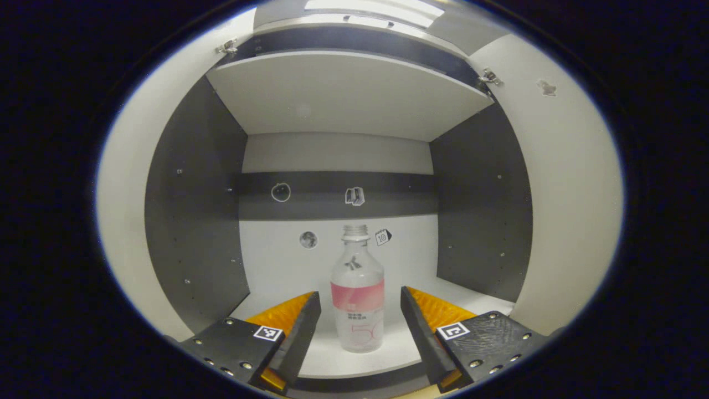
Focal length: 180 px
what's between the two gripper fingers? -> a clear bottle
State how much farther from the camera the pale flat shelf @ (343, 93) is than the bottle @ (357, 299). Use cm. -> 9.9 centimetres
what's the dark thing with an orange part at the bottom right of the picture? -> it's one of the gripper's fingers, with a black and white square marker on it.
Answer this for the image: point (391, 273) closer to the camera than point (493, 255)? -> No
For this image, determine the depth of point (297, 172). Use cm. -> 38.5 centimetres
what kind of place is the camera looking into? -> it's looking into an open cabinet with white and dark grey panels.
i need the depth for point (255, 257)
Use cm. -> 34.0 centimetres
